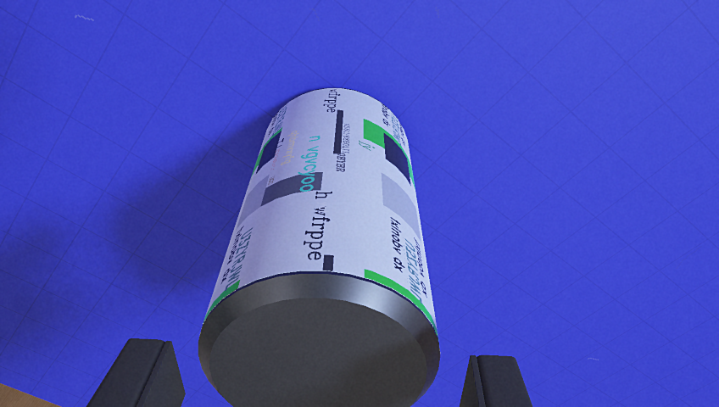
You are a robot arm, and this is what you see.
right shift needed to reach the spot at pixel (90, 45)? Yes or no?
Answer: no
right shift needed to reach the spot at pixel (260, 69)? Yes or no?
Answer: no
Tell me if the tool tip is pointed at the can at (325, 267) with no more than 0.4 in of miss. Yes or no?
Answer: no
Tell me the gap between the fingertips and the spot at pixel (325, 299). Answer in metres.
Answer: About 0.018 m.
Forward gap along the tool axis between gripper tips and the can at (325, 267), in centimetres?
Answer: Roughly 1.5 cm.
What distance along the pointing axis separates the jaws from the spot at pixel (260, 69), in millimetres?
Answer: Roughly 129 mm.
